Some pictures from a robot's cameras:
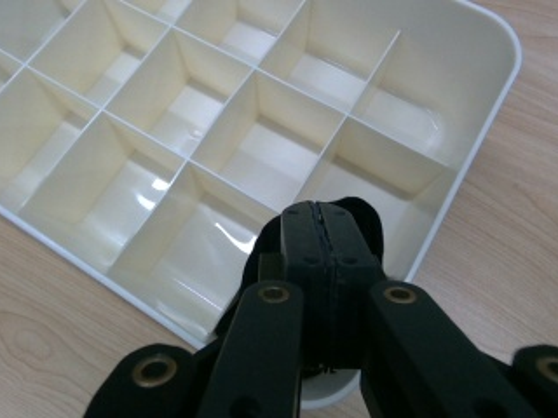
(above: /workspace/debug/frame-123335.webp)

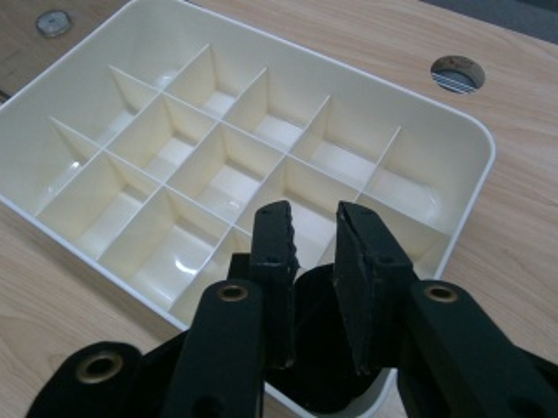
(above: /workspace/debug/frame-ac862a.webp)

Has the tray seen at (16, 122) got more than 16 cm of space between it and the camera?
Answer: Yes.
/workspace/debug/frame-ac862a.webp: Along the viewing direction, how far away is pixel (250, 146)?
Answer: ~28.0 cm.
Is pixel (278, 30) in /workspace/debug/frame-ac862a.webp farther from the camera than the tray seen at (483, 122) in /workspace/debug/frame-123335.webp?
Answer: Yes.
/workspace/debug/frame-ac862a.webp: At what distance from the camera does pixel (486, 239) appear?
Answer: ~27.7 cm.
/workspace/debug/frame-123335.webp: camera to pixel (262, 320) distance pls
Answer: ~6.4 cm.
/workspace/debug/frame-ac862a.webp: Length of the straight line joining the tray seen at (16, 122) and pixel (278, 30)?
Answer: ~25.8 cm.
